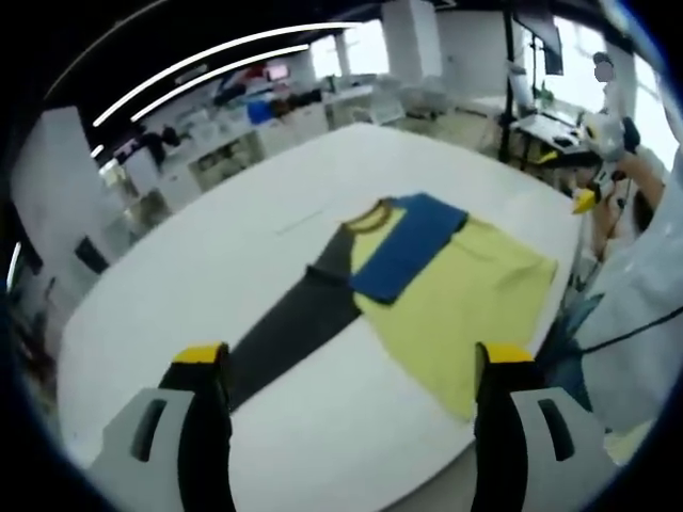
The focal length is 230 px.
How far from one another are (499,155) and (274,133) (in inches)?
80.02

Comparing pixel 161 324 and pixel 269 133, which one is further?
pixel 269 133

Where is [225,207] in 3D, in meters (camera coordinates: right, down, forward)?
(-0.444, -0.149, 0.716)

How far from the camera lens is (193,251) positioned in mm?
571

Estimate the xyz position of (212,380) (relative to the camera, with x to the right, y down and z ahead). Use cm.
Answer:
(-5.2, 5.0, 6.4)

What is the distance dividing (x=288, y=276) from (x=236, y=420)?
0.295m

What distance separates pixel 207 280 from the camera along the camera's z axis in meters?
0.474

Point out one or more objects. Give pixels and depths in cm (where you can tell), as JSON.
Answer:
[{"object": "dark grey sleeve", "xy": [294, 331], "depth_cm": 35.4}, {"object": "blue sleeve", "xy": [411, 245], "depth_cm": 43.8}, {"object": "large white table", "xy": [213, 267], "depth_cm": 50.2}, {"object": "white sleeve", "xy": [630, 320]}, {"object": "collar", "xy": [368, 217], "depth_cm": 52.5}, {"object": "shirt", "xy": [427, 288], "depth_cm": 36.7}]

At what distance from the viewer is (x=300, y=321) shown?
36.4 centimetres

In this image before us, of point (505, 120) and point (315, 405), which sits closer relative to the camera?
point (315, 405)

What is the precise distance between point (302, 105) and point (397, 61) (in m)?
2.611

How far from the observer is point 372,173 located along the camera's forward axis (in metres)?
0.682

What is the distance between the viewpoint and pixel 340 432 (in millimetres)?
229

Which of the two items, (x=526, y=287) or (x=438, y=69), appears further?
(x=438, y=69)

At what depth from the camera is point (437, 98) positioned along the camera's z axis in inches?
104.67

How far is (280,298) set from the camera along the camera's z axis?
40.6 centimetres

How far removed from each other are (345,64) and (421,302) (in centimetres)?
636.6

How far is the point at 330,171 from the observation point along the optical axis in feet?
2.450
